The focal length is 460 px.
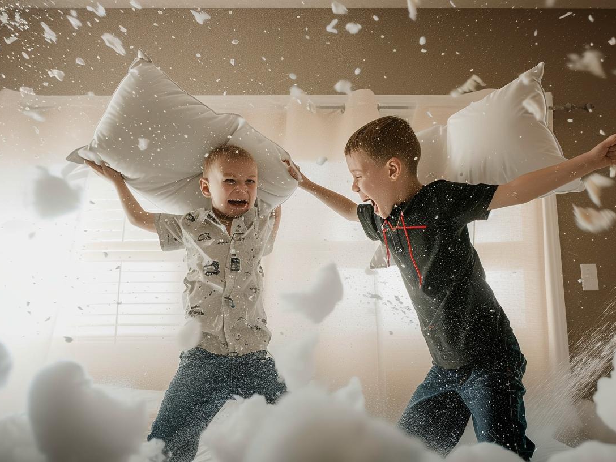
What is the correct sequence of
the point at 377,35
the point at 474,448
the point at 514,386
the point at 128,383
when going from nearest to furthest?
1. the point at 474,448
2. the point at 514,386
3. the point at 128,383
4. the point at 377,35

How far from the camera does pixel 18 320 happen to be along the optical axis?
1373 millimetres

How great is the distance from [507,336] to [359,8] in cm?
135

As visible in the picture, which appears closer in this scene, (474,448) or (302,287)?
(474,448)

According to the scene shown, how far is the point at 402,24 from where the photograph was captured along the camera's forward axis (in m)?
1.72

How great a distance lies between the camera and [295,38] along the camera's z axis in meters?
1.71

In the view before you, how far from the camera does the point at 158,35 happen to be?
1.68m

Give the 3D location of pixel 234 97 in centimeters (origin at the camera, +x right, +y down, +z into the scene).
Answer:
(-26, -48, 169)

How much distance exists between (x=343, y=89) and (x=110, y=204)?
91cm

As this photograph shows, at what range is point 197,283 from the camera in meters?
0.95

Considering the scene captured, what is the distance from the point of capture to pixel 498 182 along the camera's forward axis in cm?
101

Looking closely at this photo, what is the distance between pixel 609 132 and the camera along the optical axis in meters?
1.63

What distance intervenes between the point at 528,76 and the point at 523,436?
762 millimetres

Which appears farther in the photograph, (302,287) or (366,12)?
(366,12)

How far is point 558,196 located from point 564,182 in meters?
1.04

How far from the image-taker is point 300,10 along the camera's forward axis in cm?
171

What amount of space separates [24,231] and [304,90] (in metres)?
1.02

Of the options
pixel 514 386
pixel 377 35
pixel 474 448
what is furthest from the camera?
pixel 377 35

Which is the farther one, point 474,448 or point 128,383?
point 128,383

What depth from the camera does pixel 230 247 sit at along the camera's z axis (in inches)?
37.7

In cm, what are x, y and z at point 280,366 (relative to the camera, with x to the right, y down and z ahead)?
(-6, 28, 95)

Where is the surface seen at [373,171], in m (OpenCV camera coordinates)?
(0.13, -0.12, 0.93)

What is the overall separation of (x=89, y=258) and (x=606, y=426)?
1505 mm
